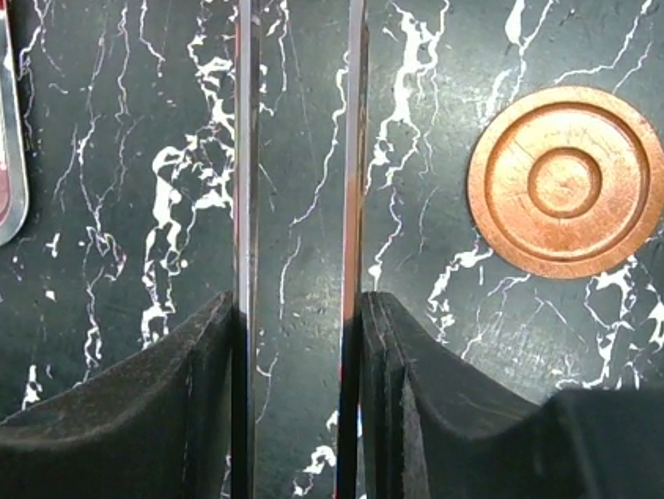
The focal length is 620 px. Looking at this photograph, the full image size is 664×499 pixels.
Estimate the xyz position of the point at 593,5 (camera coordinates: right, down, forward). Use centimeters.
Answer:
(14.7, -13.7, 34.2)

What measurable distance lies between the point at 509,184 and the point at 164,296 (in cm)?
22.7

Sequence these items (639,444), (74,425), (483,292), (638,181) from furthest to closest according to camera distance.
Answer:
(483,292)
(638,181)
(74,425)
(639,444)

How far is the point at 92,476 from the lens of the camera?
0.054 m

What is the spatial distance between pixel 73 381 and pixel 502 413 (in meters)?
0.407

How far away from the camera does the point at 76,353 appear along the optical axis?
0.420 meters

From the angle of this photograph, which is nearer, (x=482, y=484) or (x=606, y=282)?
(x=482, y=484)

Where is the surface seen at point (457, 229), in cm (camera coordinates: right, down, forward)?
(7.5, -1.2, 37.1)

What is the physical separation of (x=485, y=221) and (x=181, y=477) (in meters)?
0.296

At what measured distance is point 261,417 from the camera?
40.6 cm

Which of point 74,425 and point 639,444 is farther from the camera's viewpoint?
point 74,425

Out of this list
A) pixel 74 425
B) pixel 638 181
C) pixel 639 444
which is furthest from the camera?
pixel 638 181

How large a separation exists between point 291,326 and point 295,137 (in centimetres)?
11.8

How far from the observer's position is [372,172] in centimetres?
37.3

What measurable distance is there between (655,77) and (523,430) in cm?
36.2

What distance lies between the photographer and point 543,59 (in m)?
0.350

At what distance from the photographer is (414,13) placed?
35.7 cm

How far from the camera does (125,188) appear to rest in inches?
15.68

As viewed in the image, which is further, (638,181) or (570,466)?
(638,181)

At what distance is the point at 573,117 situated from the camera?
34.4cm

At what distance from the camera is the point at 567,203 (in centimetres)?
35.3

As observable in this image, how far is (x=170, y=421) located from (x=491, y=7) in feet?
1.097

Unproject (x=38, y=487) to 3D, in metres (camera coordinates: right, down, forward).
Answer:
(-0.023, 0.018, 0.048)
